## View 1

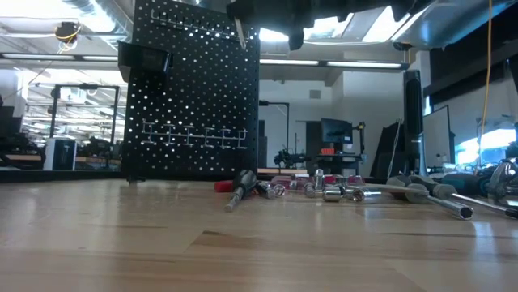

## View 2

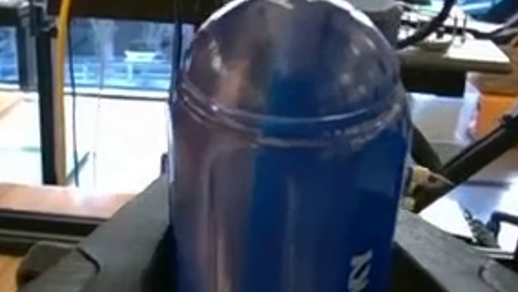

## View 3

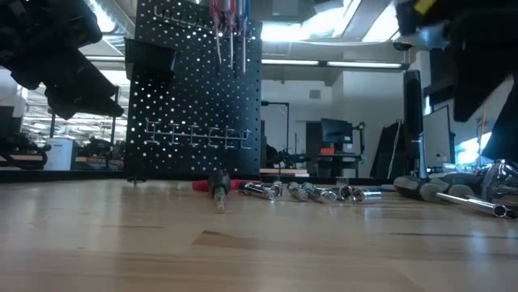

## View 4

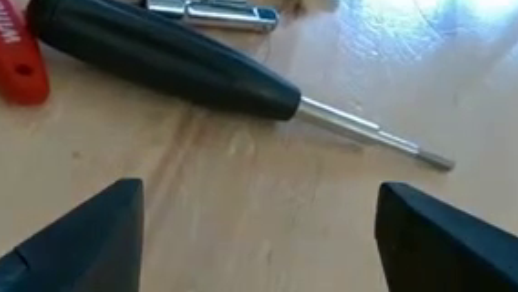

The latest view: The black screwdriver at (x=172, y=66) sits 0.24 meters from the camera.
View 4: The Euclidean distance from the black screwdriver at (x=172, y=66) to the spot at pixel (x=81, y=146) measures 0.05 meters.
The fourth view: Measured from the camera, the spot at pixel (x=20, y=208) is 0.20 meters away.
